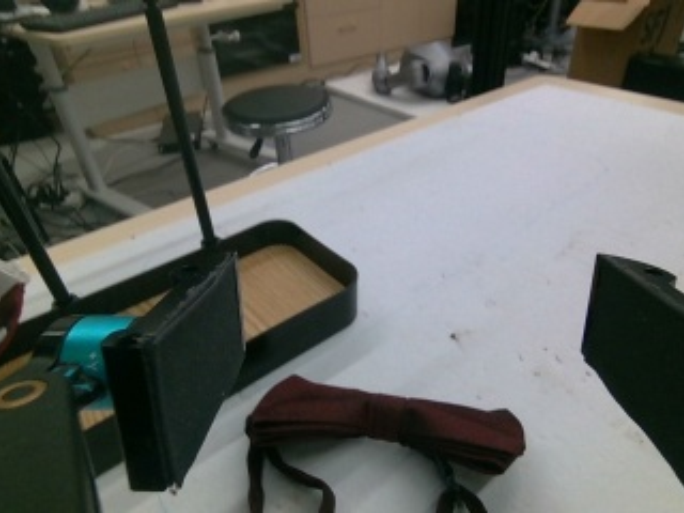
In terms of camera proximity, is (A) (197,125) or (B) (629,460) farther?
(A) (197,125)

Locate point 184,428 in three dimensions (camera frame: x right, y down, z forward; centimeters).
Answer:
(-2.4, 2.6, 7.2)

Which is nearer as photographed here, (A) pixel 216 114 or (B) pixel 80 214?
(B) pixel 80 214

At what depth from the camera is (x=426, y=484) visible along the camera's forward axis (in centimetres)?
20.3

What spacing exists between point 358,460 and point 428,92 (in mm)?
2448

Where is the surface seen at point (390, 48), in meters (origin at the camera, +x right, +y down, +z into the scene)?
(0.323, -1.397, 3.087)

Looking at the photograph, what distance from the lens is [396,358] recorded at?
263mm

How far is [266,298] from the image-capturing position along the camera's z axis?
299 mm

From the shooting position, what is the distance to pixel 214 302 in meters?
0.083

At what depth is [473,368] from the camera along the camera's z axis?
9.96 inches

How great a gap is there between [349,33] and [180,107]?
2.924 meters

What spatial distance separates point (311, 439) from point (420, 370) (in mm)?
70

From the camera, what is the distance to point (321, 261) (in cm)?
31.5

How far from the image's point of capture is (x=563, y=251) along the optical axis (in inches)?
13.17

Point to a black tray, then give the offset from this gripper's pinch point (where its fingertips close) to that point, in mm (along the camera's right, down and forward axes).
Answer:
[287, 289], offset (-51, 14, 192)

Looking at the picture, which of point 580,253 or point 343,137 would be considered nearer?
point 580,253

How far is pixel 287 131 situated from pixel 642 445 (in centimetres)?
117.0

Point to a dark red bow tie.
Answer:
(385,422)

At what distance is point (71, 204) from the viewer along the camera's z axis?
1.739 meters
